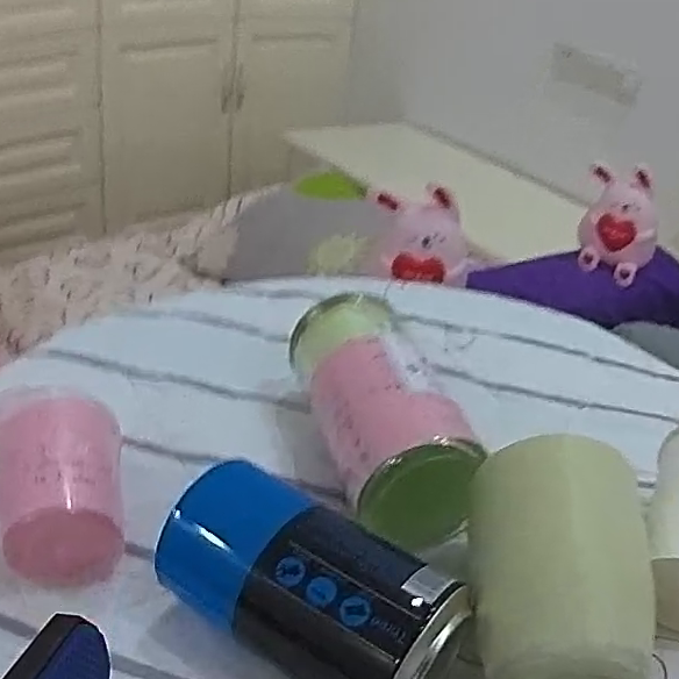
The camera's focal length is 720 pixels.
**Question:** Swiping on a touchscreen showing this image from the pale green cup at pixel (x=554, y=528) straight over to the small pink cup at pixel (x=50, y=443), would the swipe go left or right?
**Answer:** left

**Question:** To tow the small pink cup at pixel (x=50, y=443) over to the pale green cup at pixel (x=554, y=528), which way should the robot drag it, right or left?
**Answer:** right

